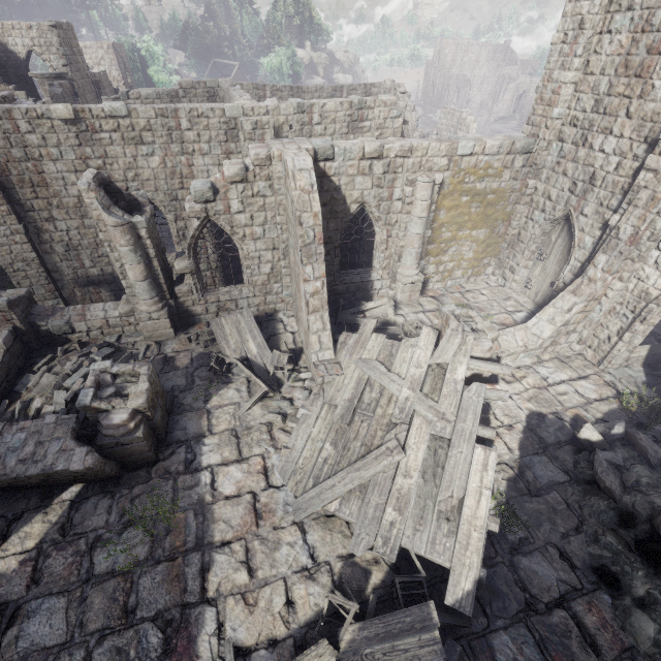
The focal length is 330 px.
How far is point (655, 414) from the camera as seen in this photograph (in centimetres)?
1014

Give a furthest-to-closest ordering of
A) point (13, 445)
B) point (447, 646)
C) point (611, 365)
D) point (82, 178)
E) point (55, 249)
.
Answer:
point (55, 249) → point (611, 365) → point (82, 178) → point (13, 445) → point (447, 646)

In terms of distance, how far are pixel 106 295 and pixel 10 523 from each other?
10.1 metres

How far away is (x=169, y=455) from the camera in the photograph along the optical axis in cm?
878

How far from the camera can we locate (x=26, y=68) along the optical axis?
23.1 m

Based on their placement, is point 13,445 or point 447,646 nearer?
point 447,646

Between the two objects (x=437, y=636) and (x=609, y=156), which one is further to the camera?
(x=609, y=156)

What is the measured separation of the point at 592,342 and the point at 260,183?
1271 cm

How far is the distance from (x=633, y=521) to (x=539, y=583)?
2693 millimetres

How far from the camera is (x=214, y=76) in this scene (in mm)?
76938

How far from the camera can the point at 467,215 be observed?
524 inches

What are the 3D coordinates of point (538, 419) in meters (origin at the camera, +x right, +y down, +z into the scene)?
(6.22, 2.67, 9.88)

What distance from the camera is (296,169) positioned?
908cm

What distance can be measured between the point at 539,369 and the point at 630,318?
3004mm

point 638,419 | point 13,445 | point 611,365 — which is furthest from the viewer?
point 611,365

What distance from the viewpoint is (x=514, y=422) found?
9.78 metres

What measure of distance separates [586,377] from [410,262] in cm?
729

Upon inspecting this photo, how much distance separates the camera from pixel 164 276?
11.4m

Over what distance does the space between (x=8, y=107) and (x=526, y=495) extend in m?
18.9

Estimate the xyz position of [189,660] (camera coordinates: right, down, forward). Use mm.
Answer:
(-2496, 5842, 5852)

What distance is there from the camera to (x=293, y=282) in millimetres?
11812

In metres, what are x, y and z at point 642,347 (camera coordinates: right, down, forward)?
(11.13, 0.61, 11.77)
